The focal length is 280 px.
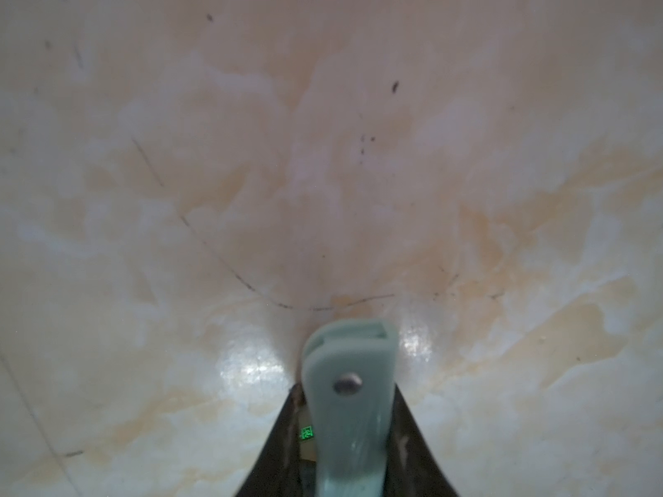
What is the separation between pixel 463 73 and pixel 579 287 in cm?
7.2

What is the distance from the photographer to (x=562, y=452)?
109 mm

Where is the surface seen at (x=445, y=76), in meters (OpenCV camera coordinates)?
(0.028, -0.039, 0.066)

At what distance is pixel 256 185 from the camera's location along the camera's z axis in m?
0.07

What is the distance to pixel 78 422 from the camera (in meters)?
0.10

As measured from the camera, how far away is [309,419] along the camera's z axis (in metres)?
0.09

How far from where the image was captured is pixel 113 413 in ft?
0.32

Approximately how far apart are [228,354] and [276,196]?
0.163 feet

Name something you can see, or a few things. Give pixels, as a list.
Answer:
- fruit knife (350, 387)

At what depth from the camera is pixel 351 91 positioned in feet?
0.22

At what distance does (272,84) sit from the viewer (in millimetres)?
67

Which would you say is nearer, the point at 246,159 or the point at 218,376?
the point at 246,159

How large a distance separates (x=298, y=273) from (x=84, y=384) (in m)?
0.08

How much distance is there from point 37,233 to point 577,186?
0.15 metres

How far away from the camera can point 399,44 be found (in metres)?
0.06

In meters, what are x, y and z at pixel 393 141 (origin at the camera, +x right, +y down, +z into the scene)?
(0.016, -0.026, 0.071)

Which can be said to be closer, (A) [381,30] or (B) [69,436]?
(A) [381,30]
